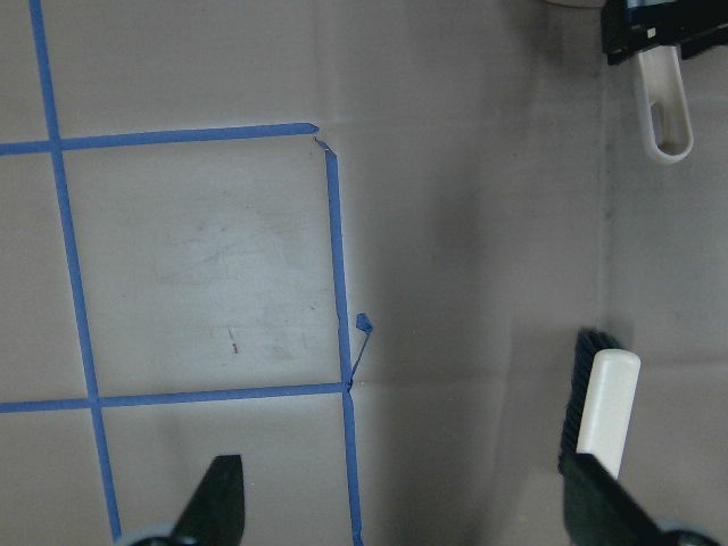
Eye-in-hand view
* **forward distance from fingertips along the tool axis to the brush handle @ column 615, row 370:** 277 mm
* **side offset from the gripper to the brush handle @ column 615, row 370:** right: 193 mm
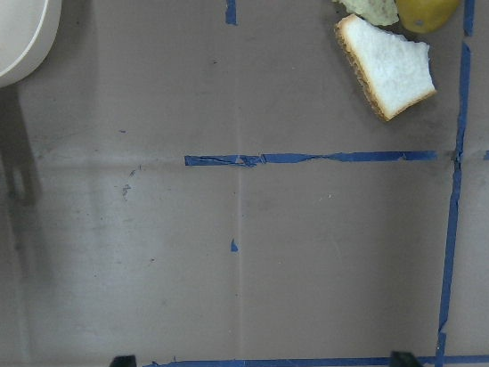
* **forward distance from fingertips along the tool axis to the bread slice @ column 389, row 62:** 268 mm
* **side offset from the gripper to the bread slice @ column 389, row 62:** right: 144 mm
